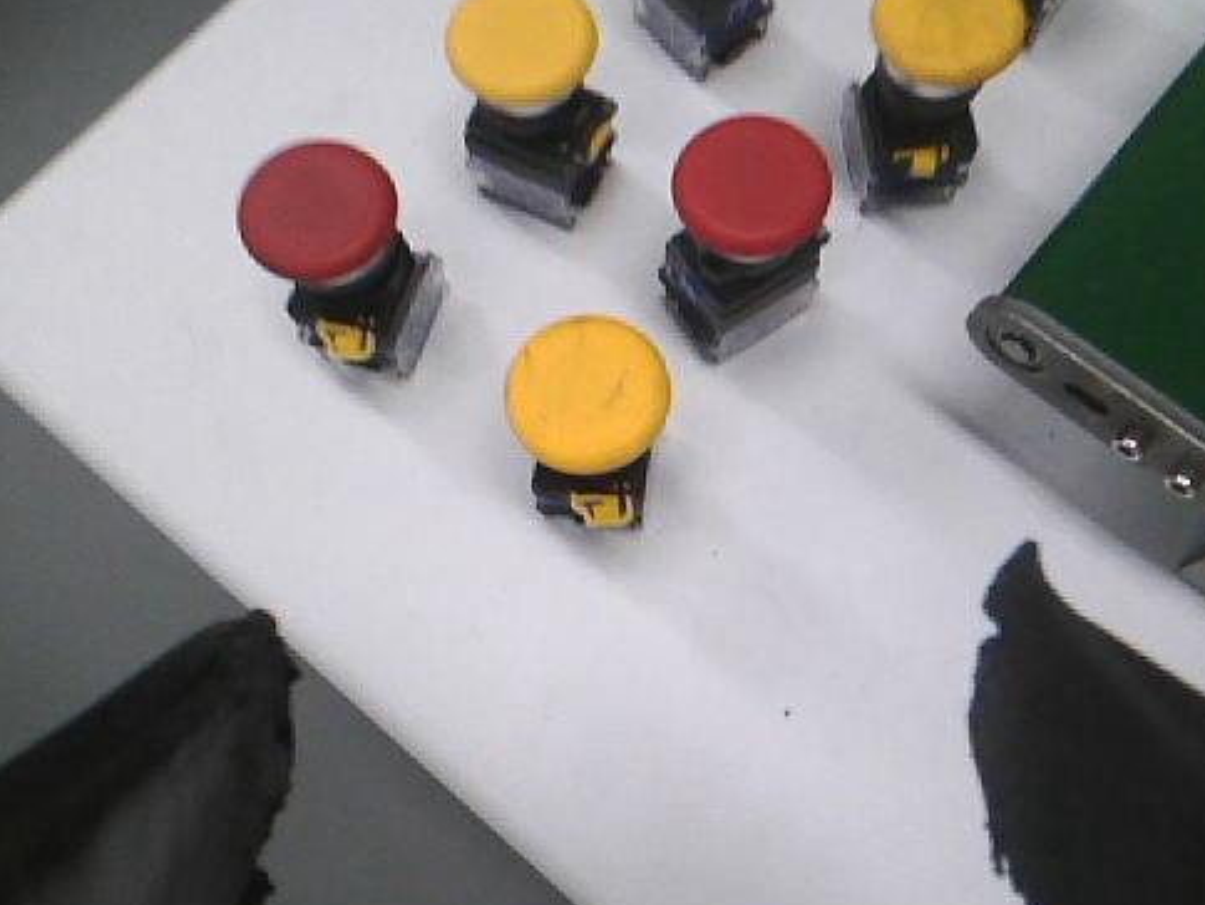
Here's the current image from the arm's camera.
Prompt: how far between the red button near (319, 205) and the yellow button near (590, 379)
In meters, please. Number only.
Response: 0.079

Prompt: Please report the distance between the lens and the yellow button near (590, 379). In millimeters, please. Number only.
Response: 276

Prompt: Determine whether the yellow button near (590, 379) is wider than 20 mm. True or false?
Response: true

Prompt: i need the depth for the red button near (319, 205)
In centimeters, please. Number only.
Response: 29.1

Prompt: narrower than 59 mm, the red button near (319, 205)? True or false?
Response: true

